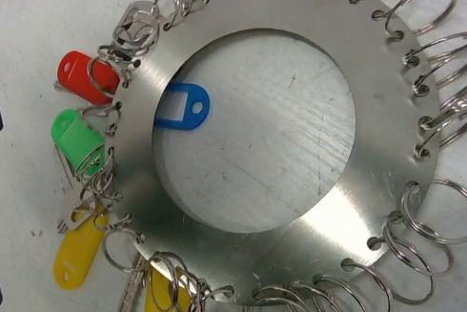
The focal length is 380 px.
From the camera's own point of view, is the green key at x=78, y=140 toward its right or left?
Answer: left
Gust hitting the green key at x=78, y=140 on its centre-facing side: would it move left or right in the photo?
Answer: left
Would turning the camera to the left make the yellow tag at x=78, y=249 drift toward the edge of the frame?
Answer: no
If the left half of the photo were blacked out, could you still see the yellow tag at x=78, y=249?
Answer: no
